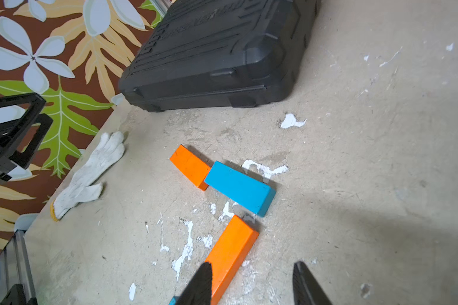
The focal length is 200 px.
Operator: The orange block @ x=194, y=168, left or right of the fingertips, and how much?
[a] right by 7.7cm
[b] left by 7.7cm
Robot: [b]
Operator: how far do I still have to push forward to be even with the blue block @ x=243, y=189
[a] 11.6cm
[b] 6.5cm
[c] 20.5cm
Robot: [a]
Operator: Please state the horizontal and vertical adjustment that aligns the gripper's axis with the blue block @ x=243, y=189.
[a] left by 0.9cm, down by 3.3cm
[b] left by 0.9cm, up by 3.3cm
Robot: [a]
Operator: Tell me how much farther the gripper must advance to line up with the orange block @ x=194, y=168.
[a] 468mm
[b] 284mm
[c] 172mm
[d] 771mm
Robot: [c]
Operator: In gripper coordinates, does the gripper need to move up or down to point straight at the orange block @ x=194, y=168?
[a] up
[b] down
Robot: [b]
